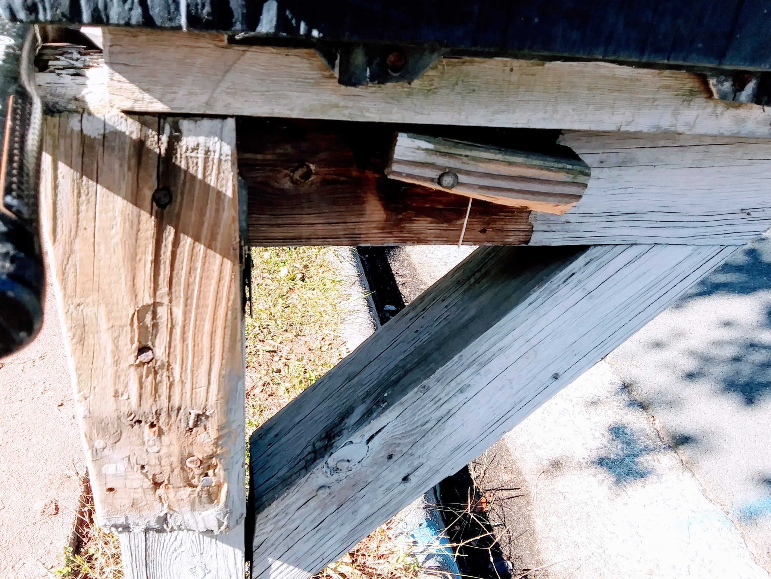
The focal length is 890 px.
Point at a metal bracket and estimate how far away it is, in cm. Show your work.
Position in the image: (378, 62)
Endpoints: (324, 61), (442, 55)
Size in the image = sqrt((442 - 324)^2 + (61 - 55)^2) = 118 px
Real size ≈ 6.5 cm
Distance from the camera = focal length * real size / size in the image = 890 * 6.5 / 118 = 49.0 cm
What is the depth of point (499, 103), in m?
0.53
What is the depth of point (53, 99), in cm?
48.7
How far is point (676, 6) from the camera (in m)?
0.47
